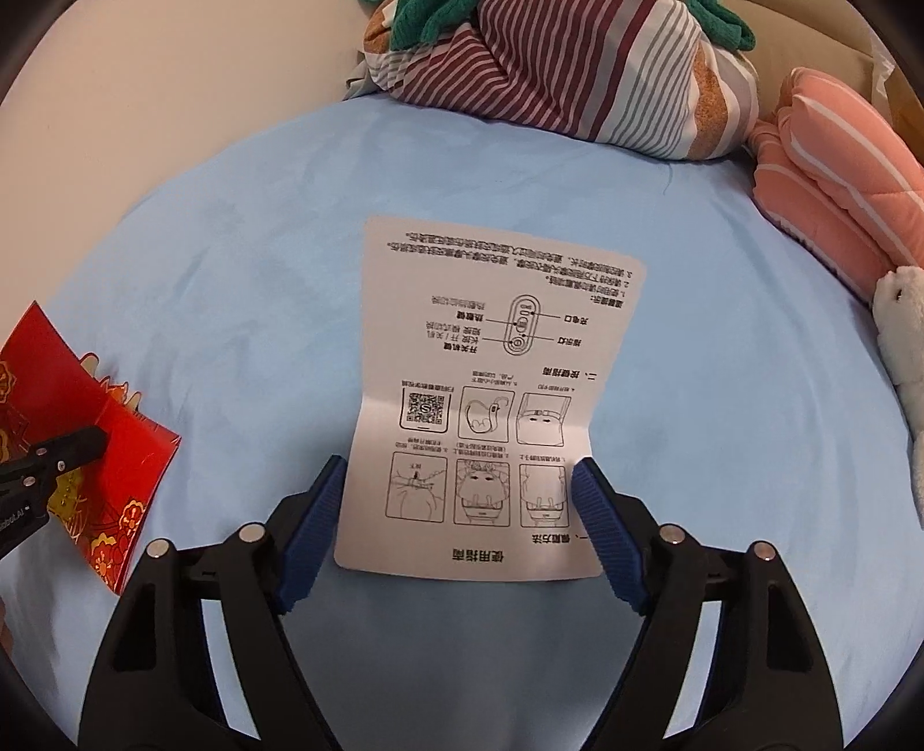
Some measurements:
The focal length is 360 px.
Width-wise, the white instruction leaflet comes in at 3.3 inches.
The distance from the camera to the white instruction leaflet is 4.5 inches.
